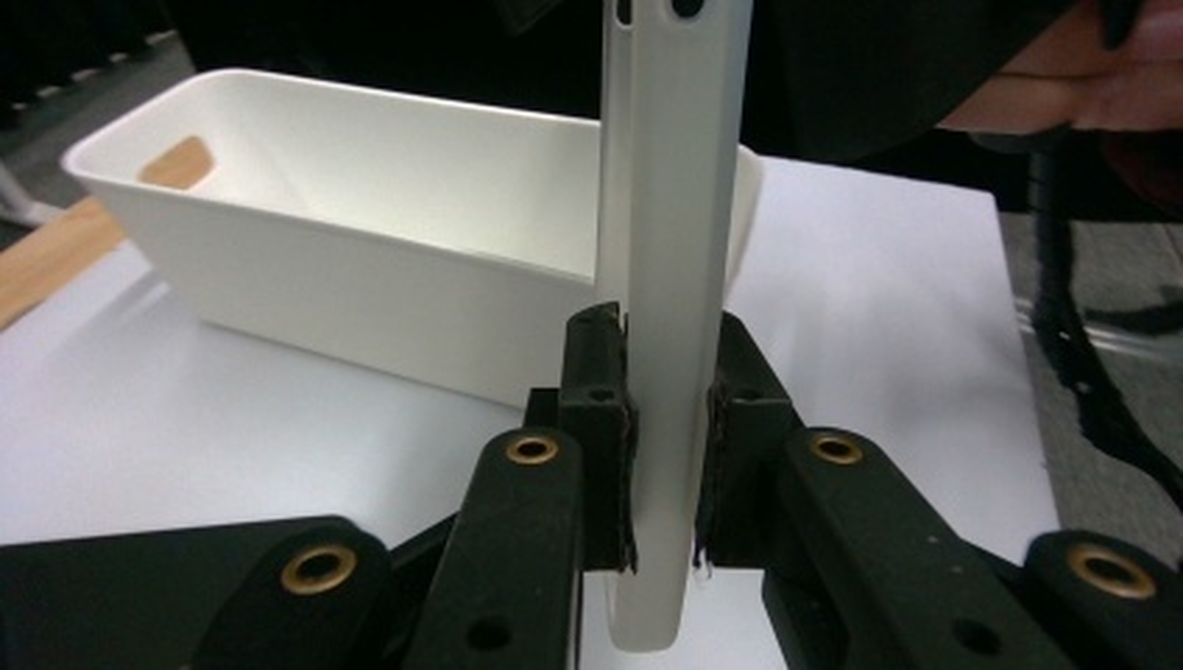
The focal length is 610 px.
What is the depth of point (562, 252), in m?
0.311
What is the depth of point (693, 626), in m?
0.212
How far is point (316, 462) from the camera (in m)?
0.258
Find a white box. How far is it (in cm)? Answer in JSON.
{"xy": [375, 238], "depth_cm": 21.2}
